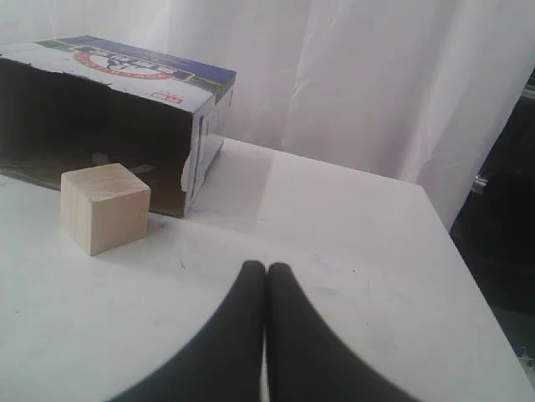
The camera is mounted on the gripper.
To grasp the pale wooden cube, the jaws have to slide left.
Projected onto the approach axis, the distance from the fingertips to the pale wooden cube comes to 25 centimetres.
